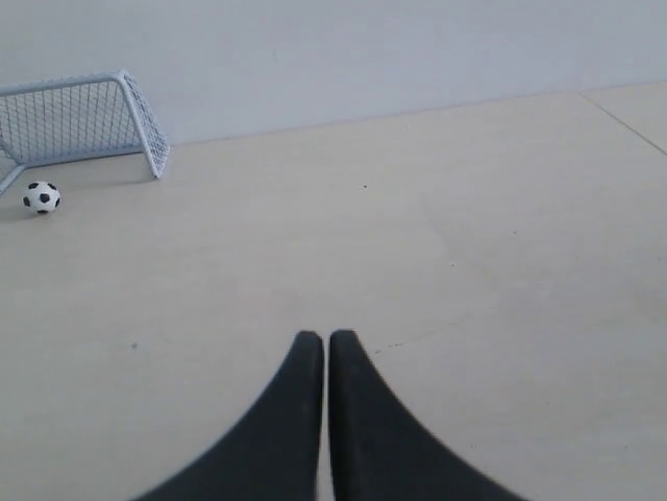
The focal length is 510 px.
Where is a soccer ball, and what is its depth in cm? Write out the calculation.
Pixel: (40, 195)
Edge pixels: (42, 182), (42, 213)
Apparent span = 213 − 182 = 31 px
Physical span ≈ 3.4 cm
Depth = focal length × physical span / apparent span = 510 × 3.4 / 31 = 55.9 cm
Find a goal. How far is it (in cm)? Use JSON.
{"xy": [60, 120], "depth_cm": 62.4}
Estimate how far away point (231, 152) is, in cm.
63.6
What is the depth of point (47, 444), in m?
0.320
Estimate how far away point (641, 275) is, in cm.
38.5
